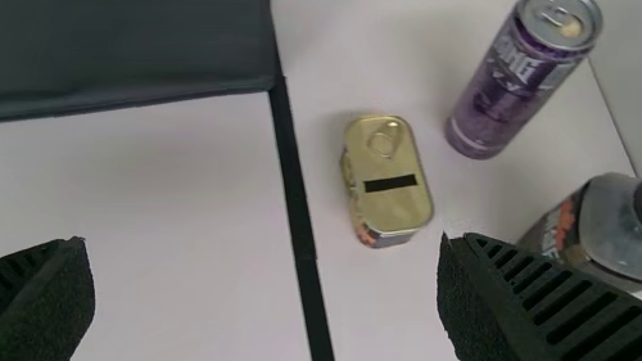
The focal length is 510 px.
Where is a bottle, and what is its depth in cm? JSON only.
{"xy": [624, 228], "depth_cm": 29.2}
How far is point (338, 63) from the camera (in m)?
0.487
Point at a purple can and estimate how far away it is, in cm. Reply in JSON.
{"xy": [550, 31], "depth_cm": 32.1}
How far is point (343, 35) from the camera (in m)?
0.499
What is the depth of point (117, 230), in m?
0.418
